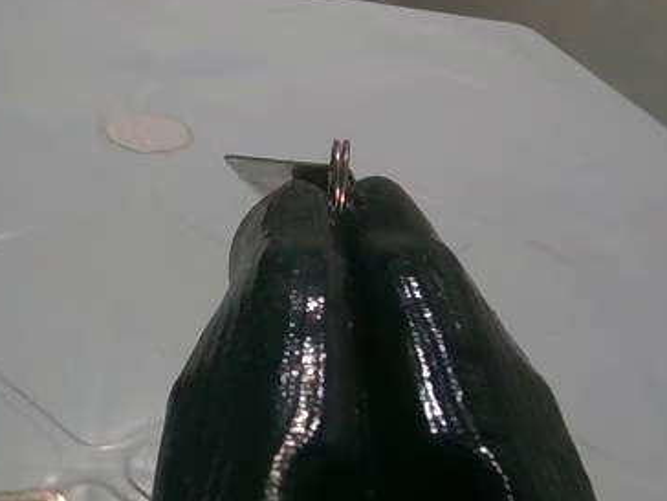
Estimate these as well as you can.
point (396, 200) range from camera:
0.091 metres.
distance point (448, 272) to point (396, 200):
0.019 metres.
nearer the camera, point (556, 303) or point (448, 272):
Point (448, 272).
